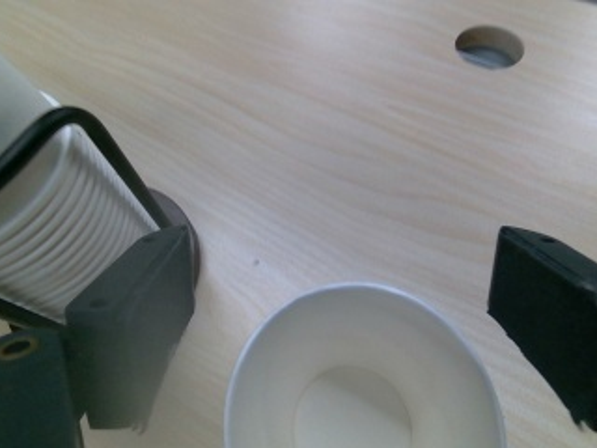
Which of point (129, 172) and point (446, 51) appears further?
point (446, 51)

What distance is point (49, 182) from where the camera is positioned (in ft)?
0.430

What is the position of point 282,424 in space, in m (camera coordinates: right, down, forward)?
(-0.007, 0.091, 0.184)

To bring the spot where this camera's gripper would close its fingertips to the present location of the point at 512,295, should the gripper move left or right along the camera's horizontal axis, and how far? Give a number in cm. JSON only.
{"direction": "right", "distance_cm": 3.7}

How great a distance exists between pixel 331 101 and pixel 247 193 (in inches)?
3.59

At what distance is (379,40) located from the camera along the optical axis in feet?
1.019

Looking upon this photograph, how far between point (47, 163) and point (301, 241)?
0.136m

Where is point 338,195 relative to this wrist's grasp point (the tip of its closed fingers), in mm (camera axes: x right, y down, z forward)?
(14, -24, 135)

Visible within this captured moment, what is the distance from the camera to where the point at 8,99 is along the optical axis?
123mm

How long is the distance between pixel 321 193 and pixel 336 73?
104mm

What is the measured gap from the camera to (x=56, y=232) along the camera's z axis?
141 millimetres

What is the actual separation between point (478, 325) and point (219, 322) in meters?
0.134

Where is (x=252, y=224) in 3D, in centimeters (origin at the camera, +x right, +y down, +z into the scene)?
(-2.7, 0.1, 24.2)

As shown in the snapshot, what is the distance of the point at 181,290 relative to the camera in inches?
3.50

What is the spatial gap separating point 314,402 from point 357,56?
0.241 m

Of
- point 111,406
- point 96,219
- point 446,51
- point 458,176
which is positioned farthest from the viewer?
point 446,51

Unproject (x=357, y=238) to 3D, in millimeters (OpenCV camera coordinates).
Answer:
(34, 8, 232)

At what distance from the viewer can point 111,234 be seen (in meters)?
0.165

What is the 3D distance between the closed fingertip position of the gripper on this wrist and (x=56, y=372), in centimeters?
7.3

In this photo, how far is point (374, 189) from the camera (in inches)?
9.70

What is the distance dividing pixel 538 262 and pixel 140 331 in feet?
0.252

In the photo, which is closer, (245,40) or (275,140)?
(275,140)

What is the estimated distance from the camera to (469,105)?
0.272 metres

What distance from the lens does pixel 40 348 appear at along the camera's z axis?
0.200 feet

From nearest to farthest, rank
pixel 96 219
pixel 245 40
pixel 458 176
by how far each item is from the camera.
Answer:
pixel 96 219 → pixel 458 176 → pixel 245 40

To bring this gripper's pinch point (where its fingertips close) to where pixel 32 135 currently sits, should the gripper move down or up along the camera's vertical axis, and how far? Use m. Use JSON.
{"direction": "up", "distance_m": 0.033}

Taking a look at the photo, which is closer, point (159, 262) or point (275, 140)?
point (159, 262)
